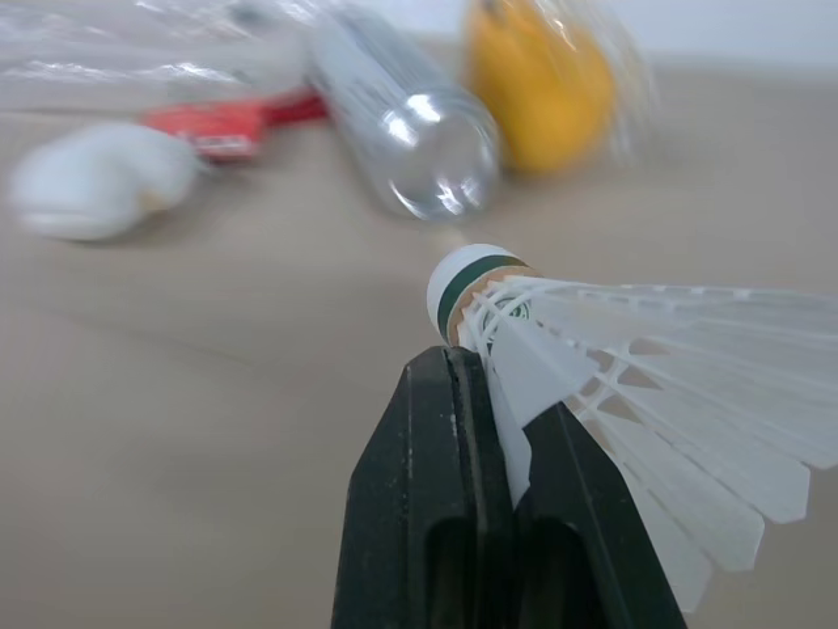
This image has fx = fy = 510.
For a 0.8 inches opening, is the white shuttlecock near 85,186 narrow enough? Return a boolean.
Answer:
False
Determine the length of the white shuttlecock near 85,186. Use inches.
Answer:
2.9 inches
